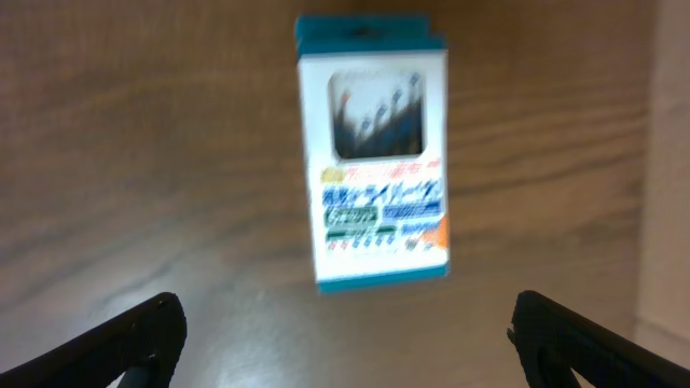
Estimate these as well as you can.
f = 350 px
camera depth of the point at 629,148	9 inches
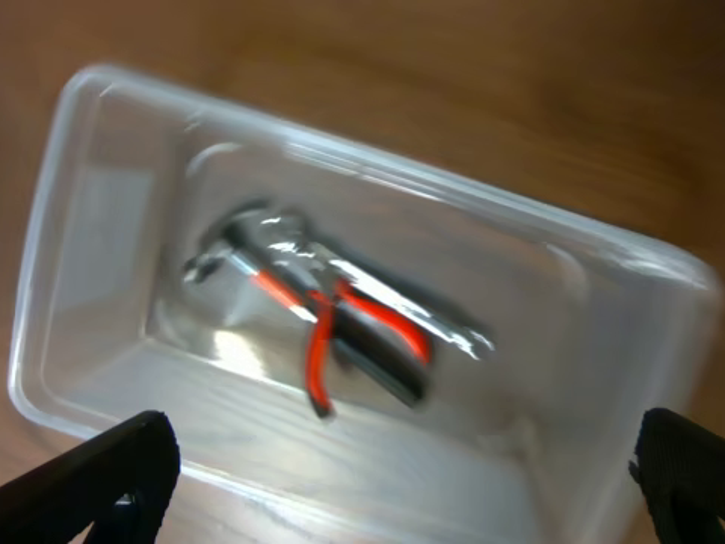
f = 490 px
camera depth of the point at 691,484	3 inches
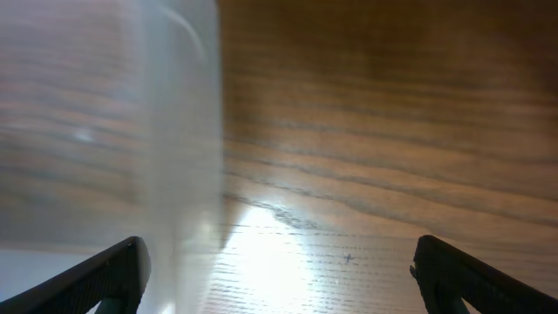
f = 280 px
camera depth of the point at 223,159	7 inches
